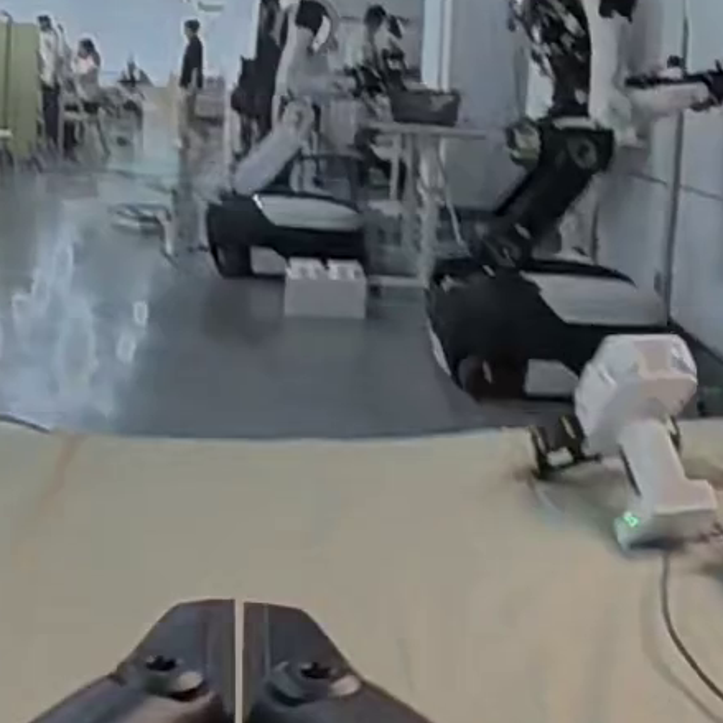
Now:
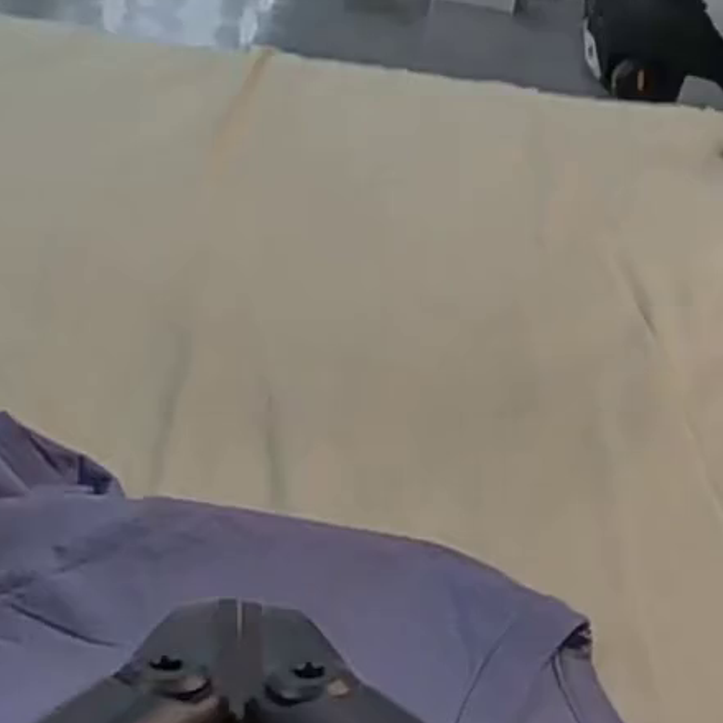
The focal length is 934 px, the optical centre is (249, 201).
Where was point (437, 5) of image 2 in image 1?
[290, 321]
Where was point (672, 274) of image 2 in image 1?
[440, 619]
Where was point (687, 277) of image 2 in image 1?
[455, 620]
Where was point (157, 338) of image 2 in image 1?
out of view
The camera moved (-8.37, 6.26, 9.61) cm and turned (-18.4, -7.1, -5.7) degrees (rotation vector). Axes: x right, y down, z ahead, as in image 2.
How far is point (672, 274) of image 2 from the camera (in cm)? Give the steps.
Match in image 1: (440, 619)
Lens distortion: too large to triangulate
Depth ≈ 59.7 cm
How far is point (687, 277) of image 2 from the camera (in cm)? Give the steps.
Match in image 1: (455, 620)
Lens distortion: too large to triangulate
Depth ≈ 59.5 cm
